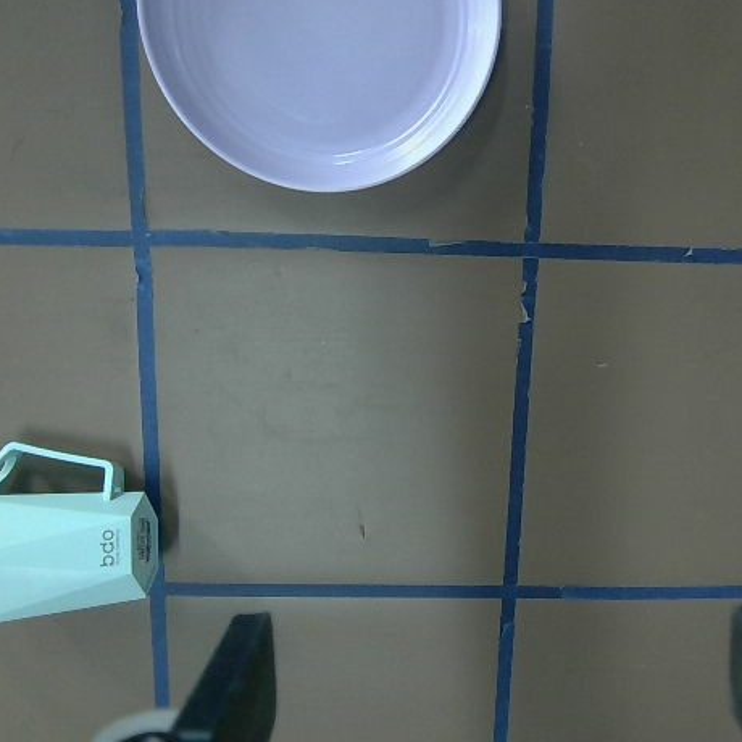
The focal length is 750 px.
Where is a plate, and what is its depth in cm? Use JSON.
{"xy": [326, 79], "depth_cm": 44.2}
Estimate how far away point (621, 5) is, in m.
0.44
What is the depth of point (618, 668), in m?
0.54
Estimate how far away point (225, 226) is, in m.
0.46
